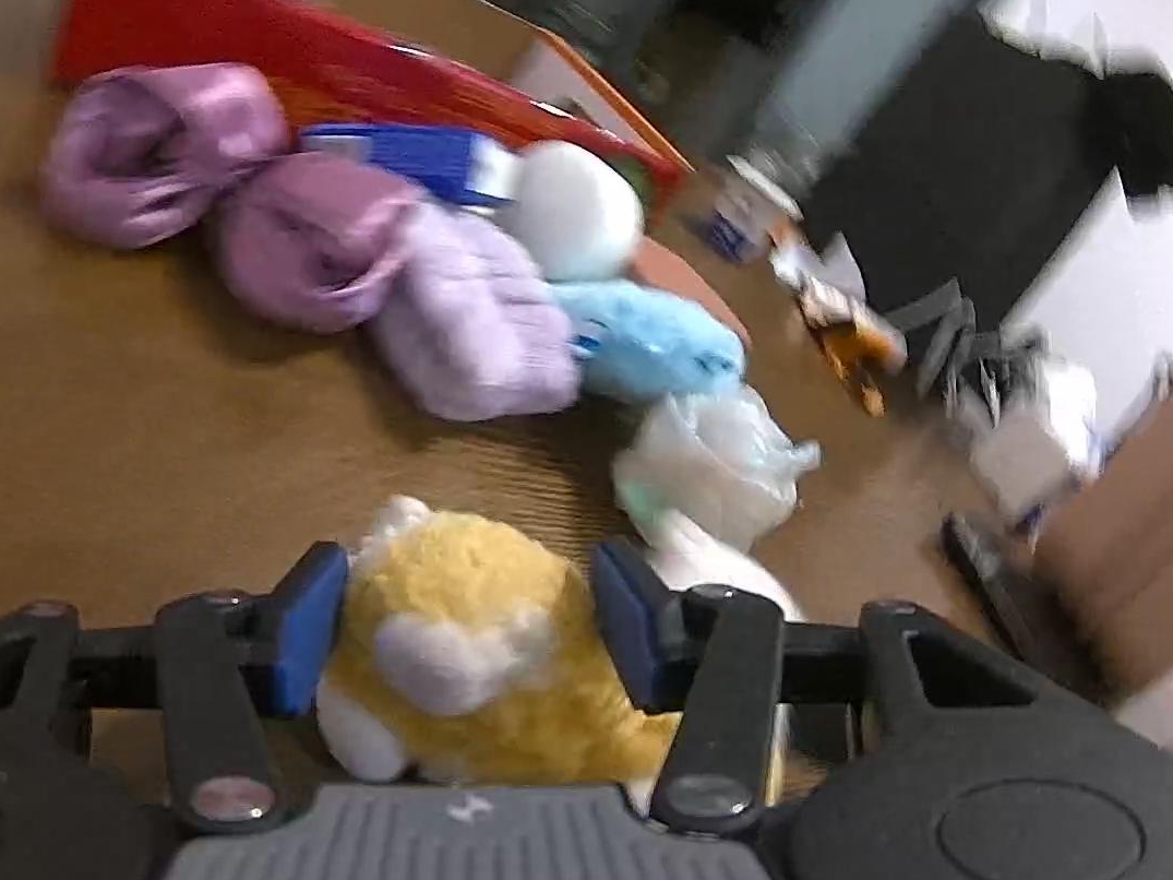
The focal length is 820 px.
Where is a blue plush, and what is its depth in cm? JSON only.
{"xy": [643, 344], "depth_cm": 27.0}
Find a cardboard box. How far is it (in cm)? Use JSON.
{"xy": [376, 38], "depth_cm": 33.4}
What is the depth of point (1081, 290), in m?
2.10
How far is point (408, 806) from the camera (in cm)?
6.1
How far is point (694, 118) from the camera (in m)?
2.69
